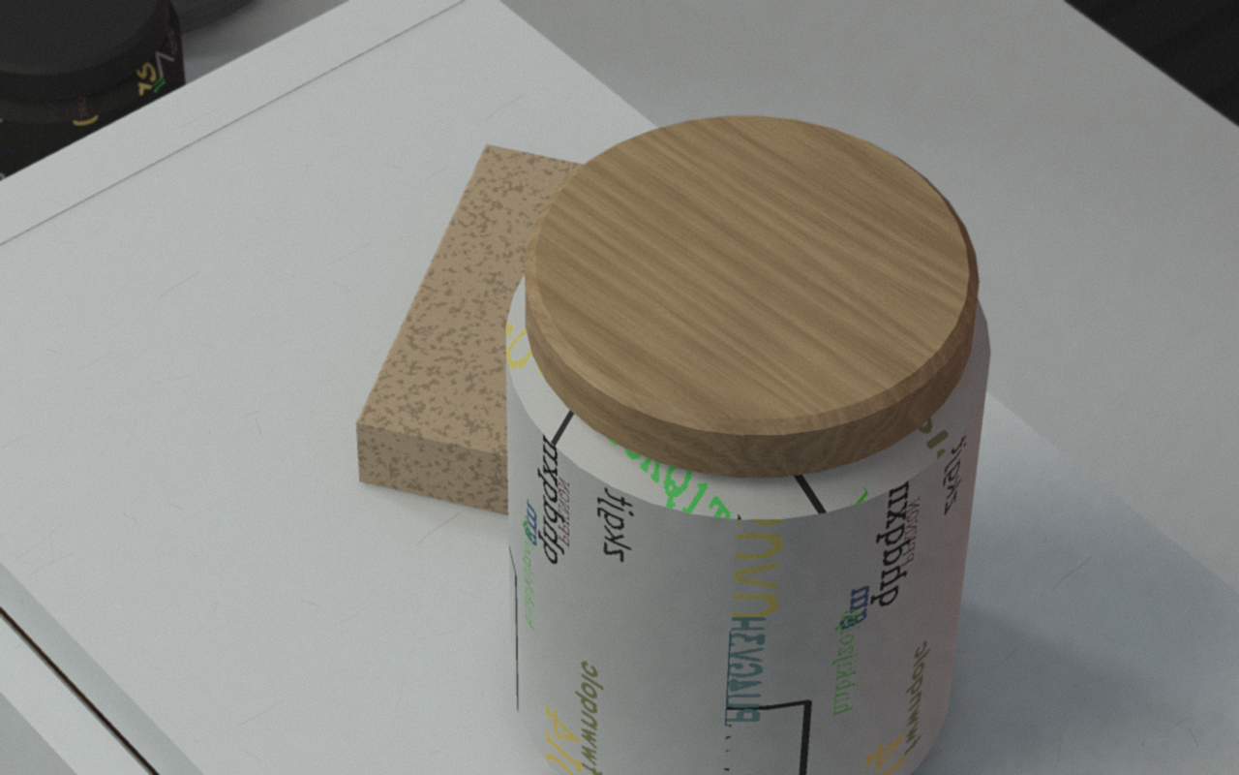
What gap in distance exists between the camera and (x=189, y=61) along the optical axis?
1.390m

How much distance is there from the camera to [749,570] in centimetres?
66.6

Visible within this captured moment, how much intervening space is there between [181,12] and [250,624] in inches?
25.71

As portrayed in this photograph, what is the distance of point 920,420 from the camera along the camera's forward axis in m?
0.661

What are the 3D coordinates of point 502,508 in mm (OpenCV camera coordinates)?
(-25, 26, 788)

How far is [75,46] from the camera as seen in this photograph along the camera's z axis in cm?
119.3

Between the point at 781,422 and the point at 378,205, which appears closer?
the point at 781,422

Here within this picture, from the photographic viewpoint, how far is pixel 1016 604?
775 millimetres

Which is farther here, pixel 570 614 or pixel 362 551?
pixel 362 551

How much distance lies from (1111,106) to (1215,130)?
0.129 ft

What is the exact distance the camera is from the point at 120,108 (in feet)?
3.947

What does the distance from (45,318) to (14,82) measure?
375 mm

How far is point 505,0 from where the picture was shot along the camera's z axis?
141.6 cm

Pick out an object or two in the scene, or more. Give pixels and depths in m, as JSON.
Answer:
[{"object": "jar", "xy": [741, 455], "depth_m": 0.649}]

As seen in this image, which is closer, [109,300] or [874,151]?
[874,151]

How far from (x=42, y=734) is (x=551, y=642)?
12.8cm

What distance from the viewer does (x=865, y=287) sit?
0.668m

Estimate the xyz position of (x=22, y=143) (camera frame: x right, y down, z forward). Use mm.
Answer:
(-194, -79, 1204)
